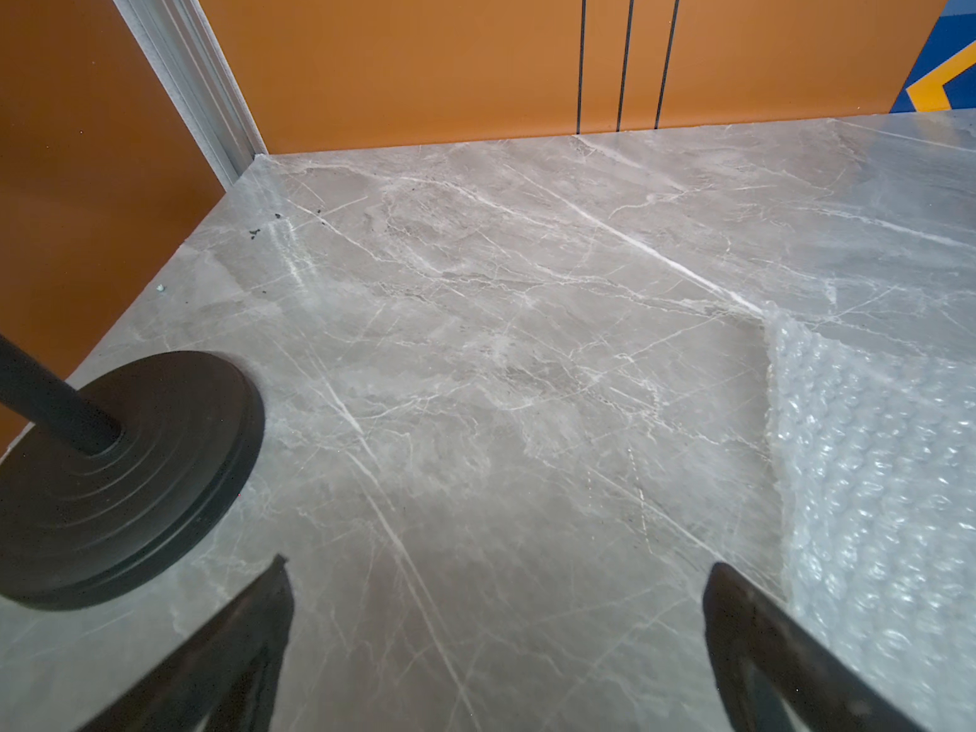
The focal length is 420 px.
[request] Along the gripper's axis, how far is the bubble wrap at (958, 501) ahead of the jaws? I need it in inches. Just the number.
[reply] 2.1
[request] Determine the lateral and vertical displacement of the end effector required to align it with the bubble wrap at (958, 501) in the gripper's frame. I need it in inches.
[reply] right: 6.6, then down: 1.2
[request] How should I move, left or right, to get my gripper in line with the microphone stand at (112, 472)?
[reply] left
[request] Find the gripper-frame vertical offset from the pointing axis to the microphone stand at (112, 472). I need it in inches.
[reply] down: 1.3
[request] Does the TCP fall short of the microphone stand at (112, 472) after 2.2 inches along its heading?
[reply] Yes.
